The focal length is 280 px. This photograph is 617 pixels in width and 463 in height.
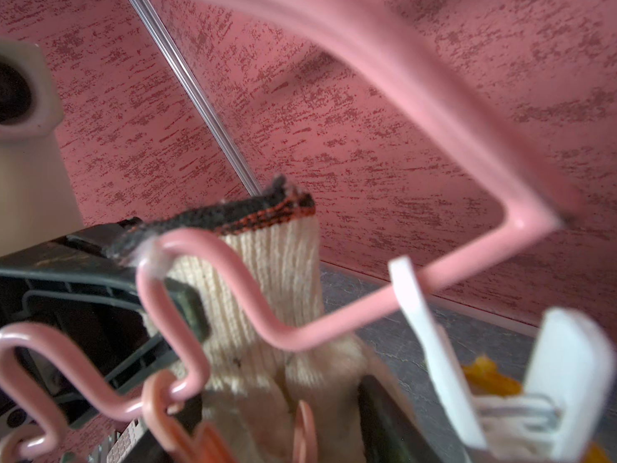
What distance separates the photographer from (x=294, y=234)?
7.4 centimetres

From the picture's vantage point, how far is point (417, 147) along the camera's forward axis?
0.42 metres

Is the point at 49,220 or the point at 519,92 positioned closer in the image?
the point at 49,220

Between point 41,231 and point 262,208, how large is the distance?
0.12 m

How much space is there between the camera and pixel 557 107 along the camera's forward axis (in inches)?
11.54

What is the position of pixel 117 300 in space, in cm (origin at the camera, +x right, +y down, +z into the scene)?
(-6.0, 2.0, 8.2)

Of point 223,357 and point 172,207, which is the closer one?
point 223,357

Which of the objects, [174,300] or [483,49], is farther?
[483,49]

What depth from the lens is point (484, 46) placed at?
29.9 centimetres

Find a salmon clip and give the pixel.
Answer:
(215, 458)

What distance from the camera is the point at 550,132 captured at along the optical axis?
12.19 inches

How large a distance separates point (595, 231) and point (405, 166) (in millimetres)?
220

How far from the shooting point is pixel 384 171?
49.3 cm

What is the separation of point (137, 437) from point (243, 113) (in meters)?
0.80

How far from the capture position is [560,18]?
0.26 m

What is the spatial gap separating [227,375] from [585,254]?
0.45 metres

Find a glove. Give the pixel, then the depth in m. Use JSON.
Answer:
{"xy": [273, 265], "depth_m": 0.077}

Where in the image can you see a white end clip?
(511, 401)

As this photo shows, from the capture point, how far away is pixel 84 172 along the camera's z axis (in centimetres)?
65.1

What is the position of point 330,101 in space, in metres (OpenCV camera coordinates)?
(0.033, -0.201, 0.475)
